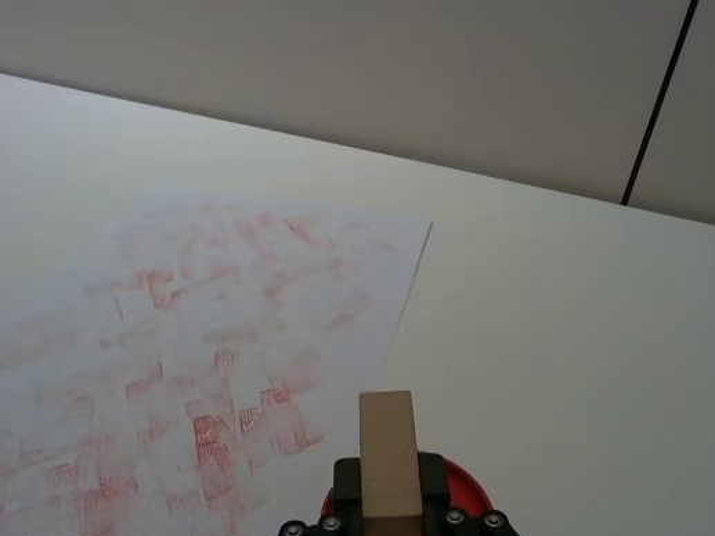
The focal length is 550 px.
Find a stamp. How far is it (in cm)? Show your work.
Position in the image: (390, 472)
Endpoints: (361, 475), (417, 472)
Size in pixels = sqrt((417 - 361)^2 + (475 - 472)^2) = 56 px
Real size ≈ 1.7 cm
Distance = focal length * real size / size in pixels = 550 * 1.7 / 56 = 16.7 cm
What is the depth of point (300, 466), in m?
0.223
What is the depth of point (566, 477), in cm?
22.3
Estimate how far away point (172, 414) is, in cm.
24.0
